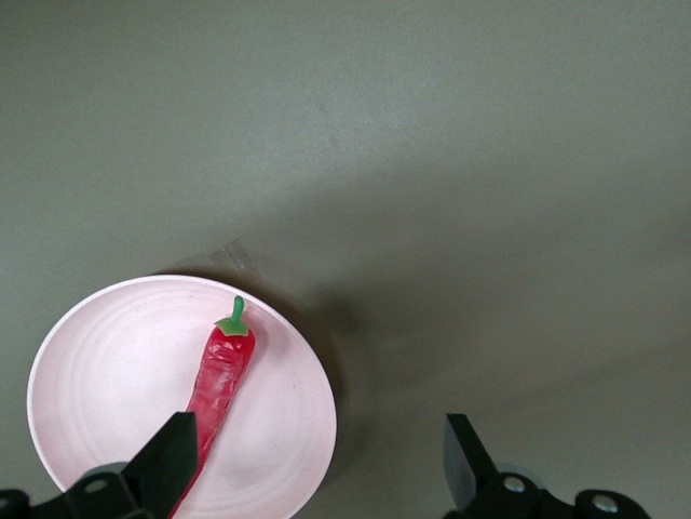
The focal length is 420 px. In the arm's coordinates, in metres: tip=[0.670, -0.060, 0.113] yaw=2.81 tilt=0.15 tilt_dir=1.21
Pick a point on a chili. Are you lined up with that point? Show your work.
Chili: pixel (219, 373)
Where the gripper would land: (334, 314)
Offset right in the picture ≈ -0.073 m
Offset up in the picture ≈ -0.030 m
Picture right, in the arm's axes = (cos(yaw), sin(yaw)) = (cos(2.81), sin(2.81)) = (-0.946, 0.326)
Picture up, in the arm's axes = (-sin(yaw), cos(yaw)) = (-0.326, -0.946)
Move = offset right * picture right + offset up * picture up = -0.073 * (-0.946, 0.326) + (-0.030) * (-0.326, -0.946) = (0.079, 0.005) m
Goal = tip + move = (0.670, -0.060) + (0.079, 0.005) = (0.749, -0.055) m
Length of the move = sqrt(0.079^2 + 0.005^2) = 0.079 m
Lined up (within 0.02 m)? 0.079 >= 0.02, so no
